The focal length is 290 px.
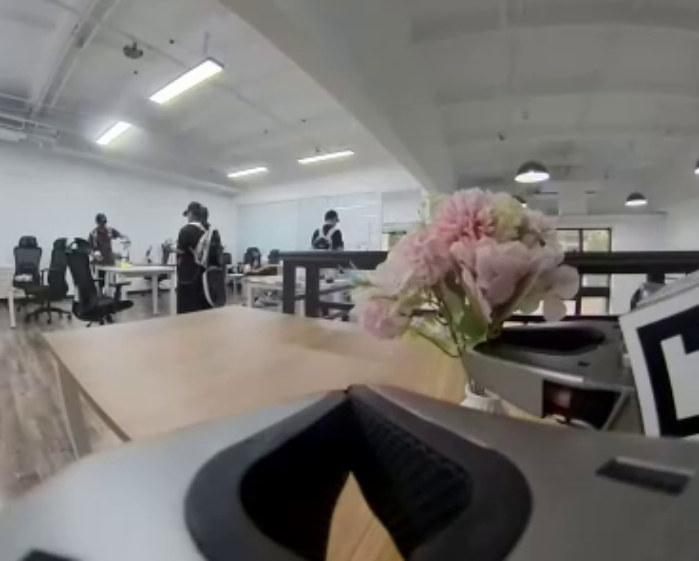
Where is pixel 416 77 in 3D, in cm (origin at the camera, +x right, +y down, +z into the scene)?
(79.4, -229.0, 275.1)

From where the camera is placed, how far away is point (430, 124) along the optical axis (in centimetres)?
350.2

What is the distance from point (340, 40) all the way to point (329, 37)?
14.2 cm

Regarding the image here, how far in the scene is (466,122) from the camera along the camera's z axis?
13.581ft

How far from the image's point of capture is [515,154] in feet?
16.21

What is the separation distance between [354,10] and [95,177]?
4.97m

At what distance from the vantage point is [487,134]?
4.40 meters

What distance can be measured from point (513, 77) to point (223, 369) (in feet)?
14.27

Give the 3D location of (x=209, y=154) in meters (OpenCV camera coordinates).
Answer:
(-2.797, -2.490, 5.017)

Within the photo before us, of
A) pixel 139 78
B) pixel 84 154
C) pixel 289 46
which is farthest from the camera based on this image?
pixel 84 154

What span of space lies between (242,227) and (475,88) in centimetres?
453.6

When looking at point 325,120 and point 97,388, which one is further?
point 325,120

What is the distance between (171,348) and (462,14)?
11.212ft

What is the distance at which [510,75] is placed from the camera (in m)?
2.86

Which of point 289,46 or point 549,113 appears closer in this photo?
point 289,46

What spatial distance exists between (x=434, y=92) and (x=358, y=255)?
3.61 metres

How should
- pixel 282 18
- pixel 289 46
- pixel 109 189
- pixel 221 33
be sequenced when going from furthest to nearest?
pixel 109 189 > pixel 221 33 > pixel 289 46 > pixel 282 18

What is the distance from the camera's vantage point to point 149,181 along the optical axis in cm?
457.3

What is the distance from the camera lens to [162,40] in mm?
2105

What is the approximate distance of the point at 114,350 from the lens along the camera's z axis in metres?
0.54

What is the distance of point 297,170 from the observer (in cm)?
501.0

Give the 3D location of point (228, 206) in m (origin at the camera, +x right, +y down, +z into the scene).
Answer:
(-2.355, -1.430, 5.178)

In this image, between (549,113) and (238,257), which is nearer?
(549,113)
